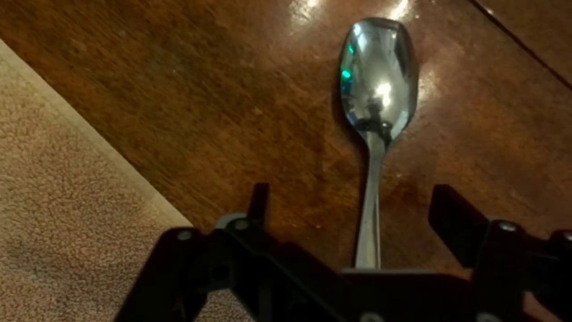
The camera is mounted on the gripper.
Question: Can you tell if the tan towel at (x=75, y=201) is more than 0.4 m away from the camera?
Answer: no

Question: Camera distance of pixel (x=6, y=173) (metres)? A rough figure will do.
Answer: around 0.17 m

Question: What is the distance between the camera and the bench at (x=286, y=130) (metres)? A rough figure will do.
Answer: around 0.17 m

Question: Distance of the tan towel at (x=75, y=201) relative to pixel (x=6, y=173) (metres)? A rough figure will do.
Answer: around 0.04 m

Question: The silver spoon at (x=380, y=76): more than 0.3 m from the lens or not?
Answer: no

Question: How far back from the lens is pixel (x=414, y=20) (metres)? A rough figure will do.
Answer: around 0.17 m

